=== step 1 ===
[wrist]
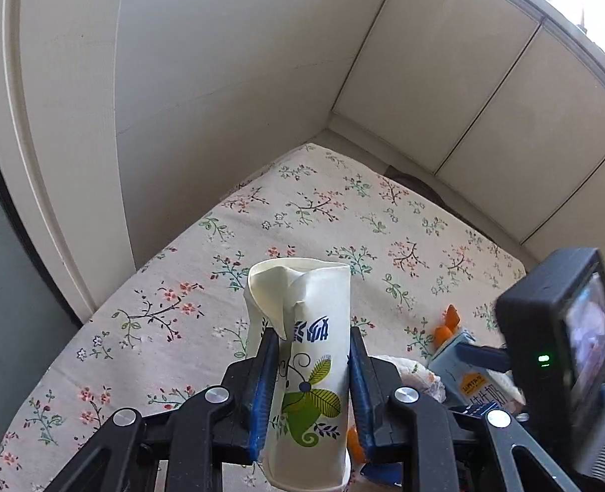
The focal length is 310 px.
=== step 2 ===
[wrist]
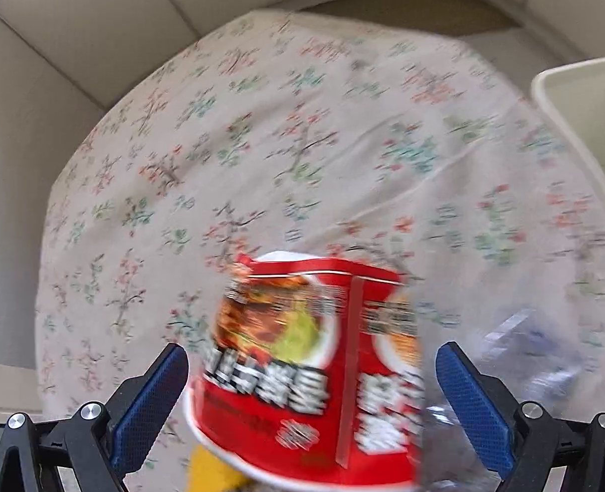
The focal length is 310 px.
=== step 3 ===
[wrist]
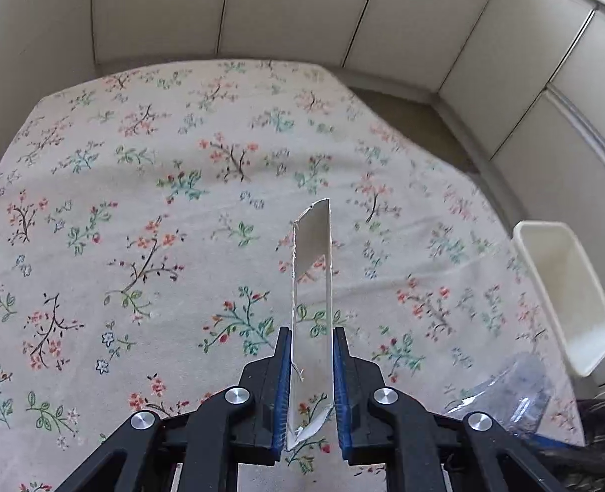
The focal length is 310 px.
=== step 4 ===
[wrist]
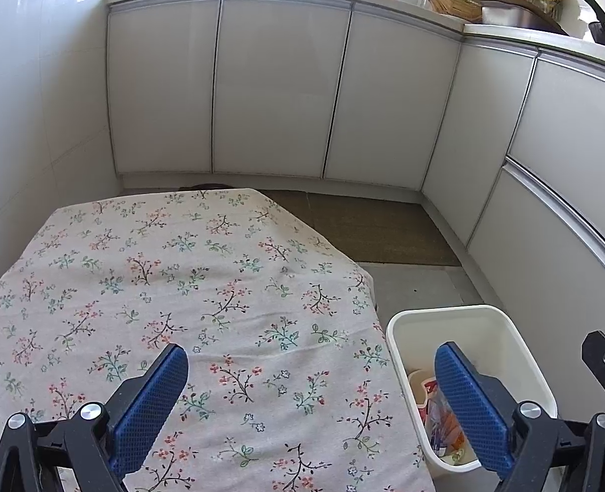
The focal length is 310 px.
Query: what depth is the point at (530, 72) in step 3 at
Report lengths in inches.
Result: 23.1 in
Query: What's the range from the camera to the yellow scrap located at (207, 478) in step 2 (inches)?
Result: 5.1 in
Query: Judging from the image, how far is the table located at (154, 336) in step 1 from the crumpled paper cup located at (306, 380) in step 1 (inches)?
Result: 6.9 in
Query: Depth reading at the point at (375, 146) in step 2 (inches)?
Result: 8.1 in
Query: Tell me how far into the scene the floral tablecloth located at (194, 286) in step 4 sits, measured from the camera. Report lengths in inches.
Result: 15.3 in
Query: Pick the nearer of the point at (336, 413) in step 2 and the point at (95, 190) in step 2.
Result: the point at (336, 413) in step 2
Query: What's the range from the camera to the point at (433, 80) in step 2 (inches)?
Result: 8.3 in
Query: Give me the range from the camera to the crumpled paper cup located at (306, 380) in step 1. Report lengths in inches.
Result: 3.5 in
